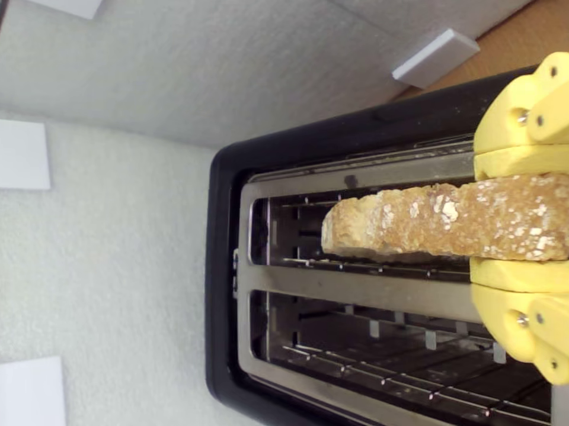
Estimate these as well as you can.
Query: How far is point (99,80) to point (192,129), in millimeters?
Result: Roughly 136 millimeters.
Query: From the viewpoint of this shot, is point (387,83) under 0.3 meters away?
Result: No.
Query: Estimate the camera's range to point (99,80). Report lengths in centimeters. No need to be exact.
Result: Roughly 42 centimeters.
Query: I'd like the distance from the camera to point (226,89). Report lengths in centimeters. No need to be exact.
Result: Roughly 48 centimeters.
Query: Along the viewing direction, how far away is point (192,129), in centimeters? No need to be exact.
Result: Roughly 54 centimeters.
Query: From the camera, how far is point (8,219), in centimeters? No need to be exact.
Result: Roughly 39 centimeters.
